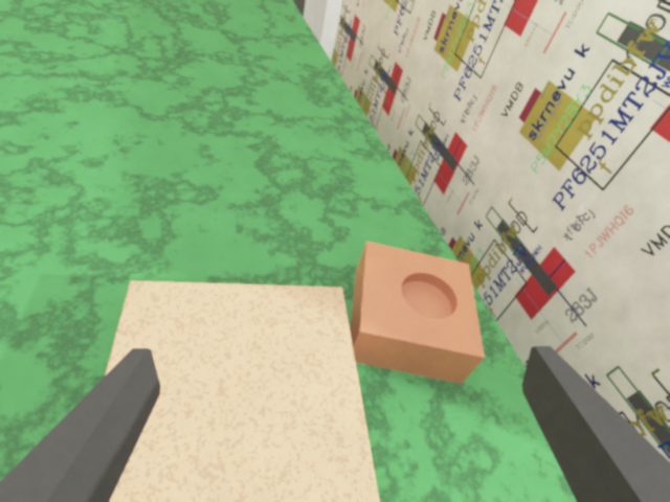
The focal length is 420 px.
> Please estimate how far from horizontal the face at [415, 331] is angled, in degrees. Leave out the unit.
0
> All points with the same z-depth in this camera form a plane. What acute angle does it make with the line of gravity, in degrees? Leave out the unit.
44
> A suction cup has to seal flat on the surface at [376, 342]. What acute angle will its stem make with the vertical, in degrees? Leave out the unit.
90
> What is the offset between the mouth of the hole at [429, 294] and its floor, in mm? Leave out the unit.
12
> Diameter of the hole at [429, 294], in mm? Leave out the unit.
49
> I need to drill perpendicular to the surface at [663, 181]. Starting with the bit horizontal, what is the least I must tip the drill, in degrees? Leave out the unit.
0
